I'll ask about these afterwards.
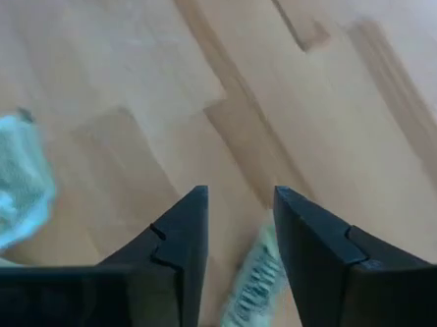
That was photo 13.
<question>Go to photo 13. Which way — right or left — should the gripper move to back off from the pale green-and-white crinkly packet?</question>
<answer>right</answer>
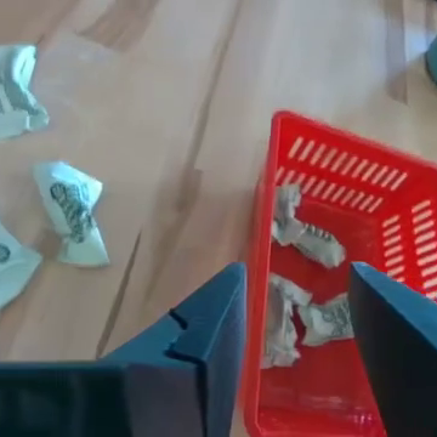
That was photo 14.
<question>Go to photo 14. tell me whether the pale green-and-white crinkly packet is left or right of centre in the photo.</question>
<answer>left</answer>
